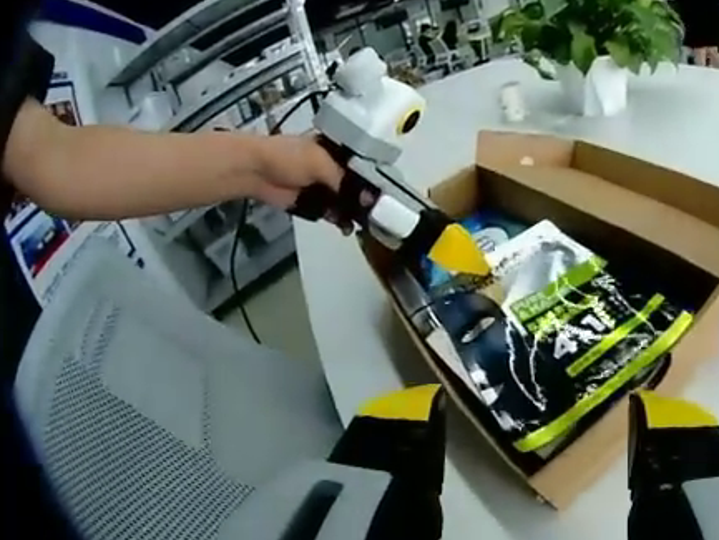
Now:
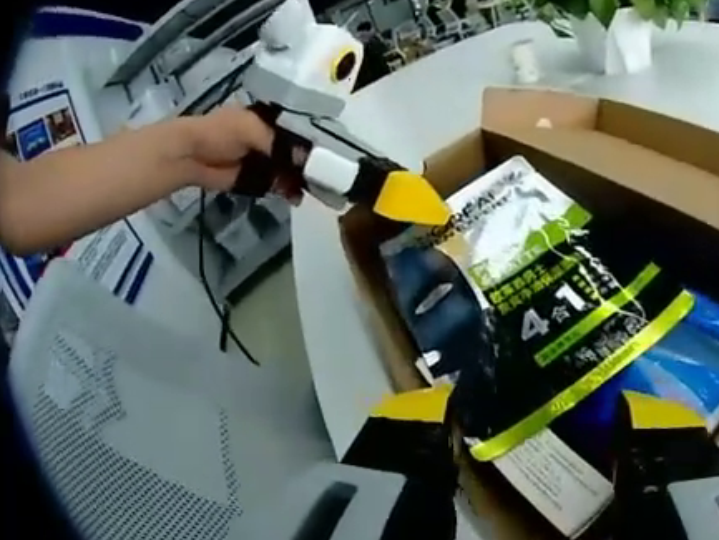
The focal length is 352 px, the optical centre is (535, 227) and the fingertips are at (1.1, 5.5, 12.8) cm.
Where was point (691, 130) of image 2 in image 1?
[652, 168]
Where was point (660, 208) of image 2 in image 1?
[622, 234]
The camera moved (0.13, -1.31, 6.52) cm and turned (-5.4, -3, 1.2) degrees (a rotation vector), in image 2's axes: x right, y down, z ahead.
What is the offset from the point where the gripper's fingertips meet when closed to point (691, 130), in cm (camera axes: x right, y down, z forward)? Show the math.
Match in image 1: (652, 168)
Lens distortion: too large to triangulate
Depth by eye ≈ 30.2 cm
Right of the camera ≈ 14.8 cm
Down from the camera ≈ -9.2 cm
Offset = (right, down, depth) − fingertips = (14.8, -9.2, 30.2) − (1.1, 5.5, 12.8) = (13.7, -14.7, 17.4) cm
Between the fingers? no
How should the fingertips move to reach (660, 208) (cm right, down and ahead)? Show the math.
Match in image 1: (622, 234)
Lens distortion: too large to triangulate
Depth by eye ≈ 17.7 cm
Right of the camera ≈ 6.6 cm
Down from the camera ≈ -1.0 cm
Offset = (right, down, depth) − fingertips = (6.6, -1.0, 17.7) − (1.1, 5.5, 12.8) = (5.5, -6.5, 4.9) cm
Between the fingers? no
